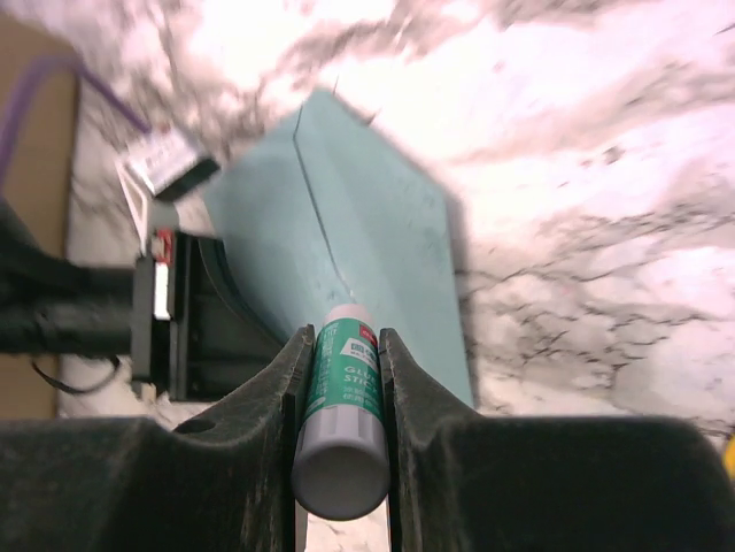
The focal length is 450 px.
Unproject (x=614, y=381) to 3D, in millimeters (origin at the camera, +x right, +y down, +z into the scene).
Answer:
(116, 48, 212)

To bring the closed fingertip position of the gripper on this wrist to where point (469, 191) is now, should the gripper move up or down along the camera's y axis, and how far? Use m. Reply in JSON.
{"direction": "up", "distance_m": 0.067}

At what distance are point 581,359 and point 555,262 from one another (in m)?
0.049

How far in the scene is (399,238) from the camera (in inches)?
10.47

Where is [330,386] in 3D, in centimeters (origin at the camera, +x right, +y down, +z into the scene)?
(-0.9, 2.5, 10.4)

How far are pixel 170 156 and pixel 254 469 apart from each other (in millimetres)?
234

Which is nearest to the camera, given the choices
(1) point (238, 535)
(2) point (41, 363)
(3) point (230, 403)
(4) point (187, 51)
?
(1) point (238, 535)

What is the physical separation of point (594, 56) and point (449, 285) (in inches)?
5.22

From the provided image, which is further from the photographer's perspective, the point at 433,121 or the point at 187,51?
the point at 187,51

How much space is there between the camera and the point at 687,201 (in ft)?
0.646

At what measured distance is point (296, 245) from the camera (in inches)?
11.93

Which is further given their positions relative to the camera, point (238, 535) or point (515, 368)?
point (515, 368)

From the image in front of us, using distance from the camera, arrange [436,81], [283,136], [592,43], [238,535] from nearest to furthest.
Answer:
[238,535] < [592,43] < [436,81] < [283,136]

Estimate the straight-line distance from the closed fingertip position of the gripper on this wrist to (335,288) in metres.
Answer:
0.141

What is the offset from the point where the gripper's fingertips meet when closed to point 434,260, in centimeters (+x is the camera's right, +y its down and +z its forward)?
(4.2, -3.0, 10.6)

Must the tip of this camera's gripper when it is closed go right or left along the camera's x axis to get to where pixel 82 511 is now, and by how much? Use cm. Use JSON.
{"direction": "left", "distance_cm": 1.6}

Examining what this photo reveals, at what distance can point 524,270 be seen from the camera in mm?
232

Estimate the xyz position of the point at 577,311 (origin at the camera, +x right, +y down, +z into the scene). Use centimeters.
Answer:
(10.1, 1.6, 22.0)

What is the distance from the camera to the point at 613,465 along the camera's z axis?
0.031 m

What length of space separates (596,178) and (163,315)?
23.7cm

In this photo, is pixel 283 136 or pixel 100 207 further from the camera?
pixel 100 207

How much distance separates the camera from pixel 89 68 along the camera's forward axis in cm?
42.0

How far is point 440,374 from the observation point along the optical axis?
10.04 inches

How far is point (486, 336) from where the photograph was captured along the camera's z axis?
0.242 metres

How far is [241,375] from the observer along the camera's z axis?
27.5 cm

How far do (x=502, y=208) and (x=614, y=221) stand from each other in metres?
0.054

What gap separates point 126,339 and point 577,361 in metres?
0.245
